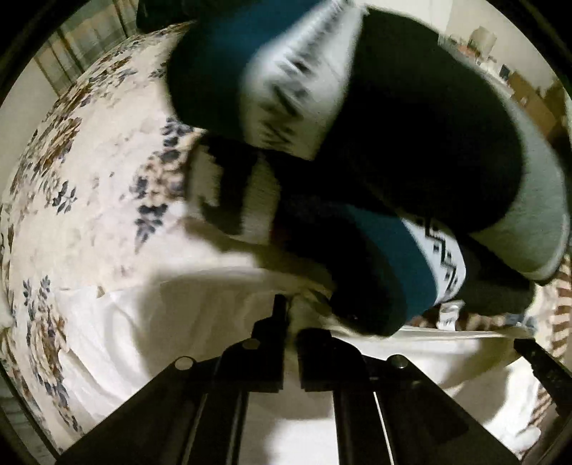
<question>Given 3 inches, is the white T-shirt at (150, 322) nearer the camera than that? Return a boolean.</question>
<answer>False</answer>
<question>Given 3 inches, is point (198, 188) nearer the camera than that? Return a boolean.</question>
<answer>False</answer>
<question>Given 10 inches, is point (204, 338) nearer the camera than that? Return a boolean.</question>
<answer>True</answer>
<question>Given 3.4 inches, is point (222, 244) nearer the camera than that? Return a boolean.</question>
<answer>False</answer>
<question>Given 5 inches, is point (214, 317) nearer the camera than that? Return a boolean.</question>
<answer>False</answer>
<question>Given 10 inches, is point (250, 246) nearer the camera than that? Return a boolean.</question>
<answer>True</answer>
